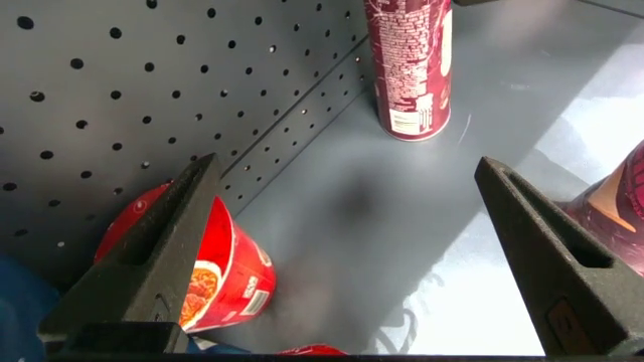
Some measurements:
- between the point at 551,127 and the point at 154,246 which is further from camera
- The point at 551,127.
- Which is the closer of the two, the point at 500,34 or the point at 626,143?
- The point at 626,143.
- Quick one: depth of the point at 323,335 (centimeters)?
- 25.8 cm.
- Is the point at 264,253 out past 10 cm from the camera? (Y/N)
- Y.
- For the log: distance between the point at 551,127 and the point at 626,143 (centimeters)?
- 5.3 cm.
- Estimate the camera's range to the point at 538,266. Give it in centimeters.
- 8.8 cm.
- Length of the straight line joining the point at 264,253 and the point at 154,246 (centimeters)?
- 20.1 cm.
